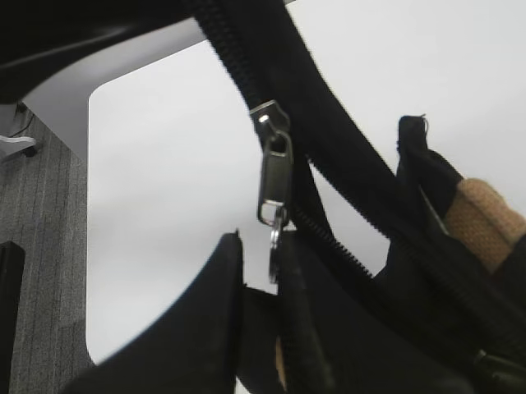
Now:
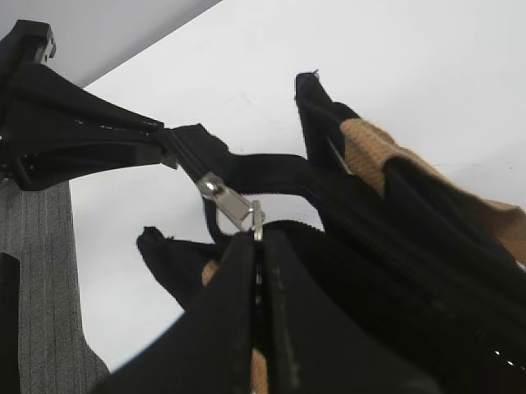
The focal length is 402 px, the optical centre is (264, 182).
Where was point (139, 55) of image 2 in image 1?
[174, 54]
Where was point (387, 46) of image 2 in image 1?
[441, 84]
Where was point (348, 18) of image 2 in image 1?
[400, 49]
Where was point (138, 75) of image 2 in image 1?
[171, 75]
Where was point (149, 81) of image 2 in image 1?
[182, 82]
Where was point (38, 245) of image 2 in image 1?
[30, 226]
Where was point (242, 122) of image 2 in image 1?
hidden
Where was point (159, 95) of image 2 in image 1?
[192, 99]
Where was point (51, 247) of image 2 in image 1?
[43, 230]
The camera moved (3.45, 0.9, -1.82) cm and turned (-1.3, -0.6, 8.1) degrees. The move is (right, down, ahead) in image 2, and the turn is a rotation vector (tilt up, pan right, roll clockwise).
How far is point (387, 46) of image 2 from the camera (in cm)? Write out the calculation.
In image 1: (441, 84)
Lens distortion: small
Corrected for the turn = (441, 84) rotated by (1.3, 0.6, -8.1) degrees = (431, 49)
Disparity in x = 431 - 387 = 44 px
Pixels from centre = 431 - 264 = 167 px
Depth = (focal length · move right - pixels from centre · move ahead) / disparity = (402 · 3.45 - 167 · (-1.82)) / 44 = (1386.9 - (-303.94)) / 44 = 1690.84 / 44 = 38.4 cm
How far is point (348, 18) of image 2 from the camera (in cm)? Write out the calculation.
In image 1: (400, 49)
Lens distortion: small
Corrected for the turn = (400, 49) rotated by (1.3, 0.6, -8.1) degrees = (385, 20)
Disparity in x = 385 - 348 = 37 px
Pixels from centre = 385 - 264 = 121 px
Depth = (focal length · move right - pixels from centre · move ahead) / disparity = (402 · 3.45 - 121 · (-1.82)) / 37 = (1386.9 - (-220.22)) / 37 = 1607.12 / 37 = 43.4 cm
